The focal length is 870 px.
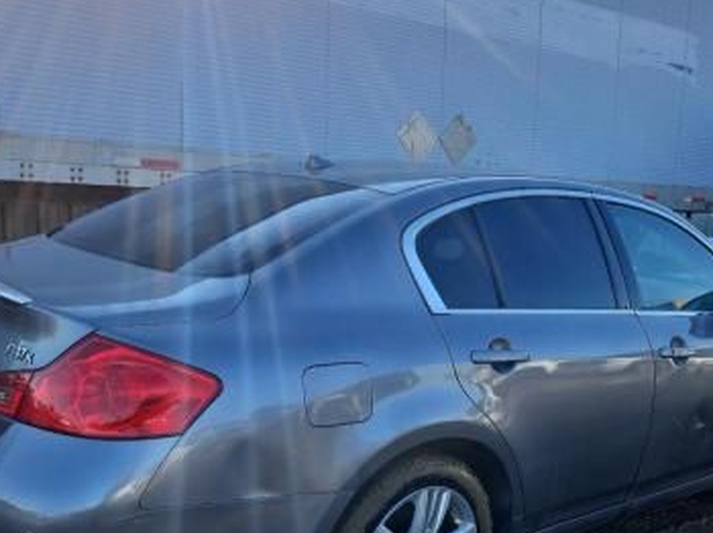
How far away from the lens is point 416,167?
11.0 ft

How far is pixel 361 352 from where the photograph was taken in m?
2.43

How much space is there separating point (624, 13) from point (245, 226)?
767 cm

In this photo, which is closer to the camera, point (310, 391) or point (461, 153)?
point (310, 391)

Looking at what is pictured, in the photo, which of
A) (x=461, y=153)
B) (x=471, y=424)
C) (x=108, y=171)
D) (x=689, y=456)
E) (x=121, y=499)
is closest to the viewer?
(x=121, y=499)

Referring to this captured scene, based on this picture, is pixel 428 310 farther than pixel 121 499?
Yes

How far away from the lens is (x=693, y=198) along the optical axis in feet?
35.0

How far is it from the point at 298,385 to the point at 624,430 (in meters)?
1.46

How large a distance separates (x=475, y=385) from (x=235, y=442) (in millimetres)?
842

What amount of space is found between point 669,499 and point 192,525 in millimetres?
2225

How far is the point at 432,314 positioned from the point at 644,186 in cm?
789

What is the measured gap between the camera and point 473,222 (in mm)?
2977

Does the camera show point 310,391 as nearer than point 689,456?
Yes

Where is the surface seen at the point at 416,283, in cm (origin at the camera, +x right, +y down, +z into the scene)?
(19, 6, 269)

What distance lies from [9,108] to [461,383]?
13.0 ft

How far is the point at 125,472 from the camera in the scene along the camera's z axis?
206 cm

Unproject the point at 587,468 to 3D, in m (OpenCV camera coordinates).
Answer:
(0.83, 0.73, 3.06)

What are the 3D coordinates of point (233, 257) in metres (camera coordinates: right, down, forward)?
(-0.36, -0.02, 2.57)

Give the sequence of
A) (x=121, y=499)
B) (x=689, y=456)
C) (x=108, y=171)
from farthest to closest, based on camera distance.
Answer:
(x=108, y=171), (x=689, y=456), (x=121, y=499)

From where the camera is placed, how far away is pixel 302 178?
3.19 meters

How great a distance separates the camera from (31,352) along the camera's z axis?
2223 mm

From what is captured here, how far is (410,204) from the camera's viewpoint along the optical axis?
284cm

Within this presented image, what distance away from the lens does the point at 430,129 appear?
25.0 feet
